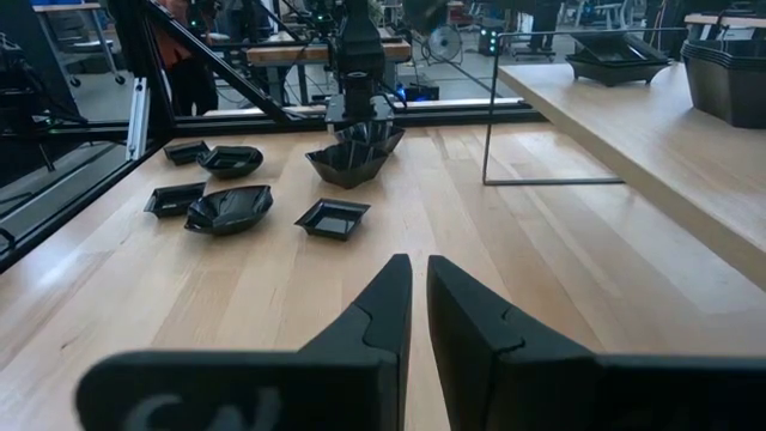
From the end effector fingertips to the small glossy black square plate located at column 330, row 220 it is 32.6cm.
Along where the gripper points, the separation between its tips and the glossy black wavy-edged mini plate located at column 224, row 213 is 30.2cm.
Measured sideways from the fingers, the position of the glossy black wavy-edged mini plate located at column 224, row 213 is 18.3cm to the left.
